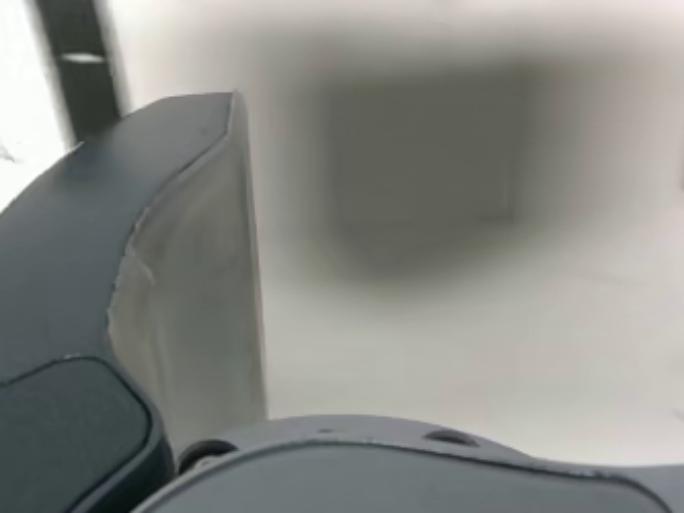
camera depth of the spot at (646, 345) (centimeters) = 30.8
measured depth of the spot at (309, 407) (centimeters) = 31.6
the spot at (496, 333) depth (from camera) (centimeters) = 29.9
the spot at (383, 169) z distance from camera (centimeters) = 25.0
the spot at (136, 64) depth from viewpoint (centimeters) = 22.0
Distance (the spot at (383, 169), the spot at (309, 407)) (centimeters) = 11.0
